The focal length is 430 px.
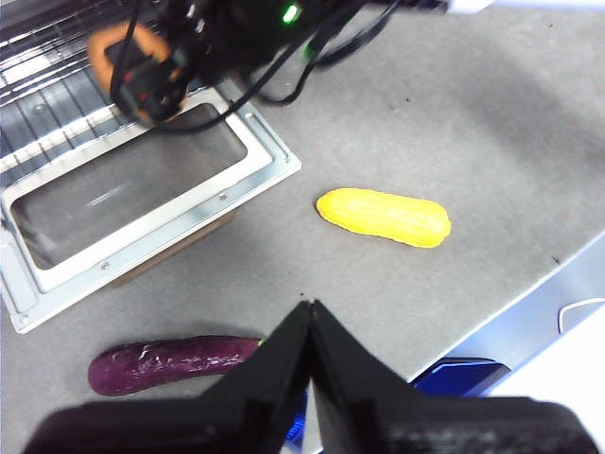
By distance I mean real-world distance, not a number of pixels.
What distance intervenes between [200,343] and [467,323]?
10.07 inches

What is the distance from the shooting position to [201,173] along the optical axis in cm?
48.7

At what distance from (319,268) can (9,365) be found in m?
0.307

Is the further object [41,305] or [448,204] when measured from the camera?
[448,204]

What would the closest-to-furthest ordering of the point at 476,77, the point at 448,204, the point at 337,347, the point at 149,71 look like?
the point at 337,347
the point at 149,71
the point at 448,204
the point at 476,77

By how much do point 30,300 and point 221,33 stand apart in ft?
0.908

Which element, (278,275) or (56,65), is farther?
(56,65)

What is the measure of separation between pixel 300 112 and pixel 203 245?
0.659 ft

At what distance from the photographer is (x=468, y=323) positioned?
0.425m

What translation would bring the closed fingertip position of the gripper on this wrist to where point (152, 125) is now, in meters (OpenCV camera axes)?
(-0.119, -0.107, 0.201)

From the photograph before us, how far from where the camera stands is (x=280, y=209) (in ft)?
1.543

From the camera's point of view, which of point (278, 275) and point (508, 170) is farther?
point (508, 170)

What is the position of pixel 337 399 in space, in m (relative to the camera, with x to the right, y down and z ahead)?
(0.005, 0.032, 0.080)

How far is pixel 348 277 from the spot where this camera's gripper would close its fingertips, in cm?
32.1

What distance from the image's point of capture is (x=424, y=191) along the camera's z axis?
48.2 centimetres

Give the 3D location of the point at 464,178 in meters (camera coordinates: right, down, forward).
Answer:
(0.176, -0.056, 0.490)

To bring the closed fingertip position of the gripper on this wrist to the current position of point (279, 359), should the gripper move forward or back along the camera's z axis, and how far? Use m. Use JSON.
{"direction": "back", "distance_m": 0.031}

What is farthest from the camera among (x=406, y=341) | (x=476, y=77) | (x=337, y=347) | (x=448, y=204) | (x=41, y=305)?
(x=476, y=77)

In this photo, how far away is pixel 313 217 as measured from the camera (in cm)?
46.7

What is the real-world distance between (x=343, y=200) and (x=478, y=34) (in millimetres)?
332

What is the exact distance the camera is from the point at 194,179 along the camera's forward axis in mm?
483

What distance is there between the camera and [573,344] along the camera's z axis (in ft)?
1.452

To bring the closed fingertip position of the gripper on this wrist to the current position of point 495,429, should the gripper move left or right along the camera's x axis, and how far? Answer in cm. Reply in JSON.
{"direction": "right", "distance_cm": 2.1}

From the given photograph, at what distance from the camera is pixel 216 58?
11.81 inches

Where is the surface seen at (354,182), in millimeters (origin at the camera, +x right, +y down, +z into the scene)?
(50, -52, 485)

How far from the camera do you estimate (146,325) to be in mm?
418

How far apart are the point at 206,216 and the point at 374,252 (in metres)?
0.176
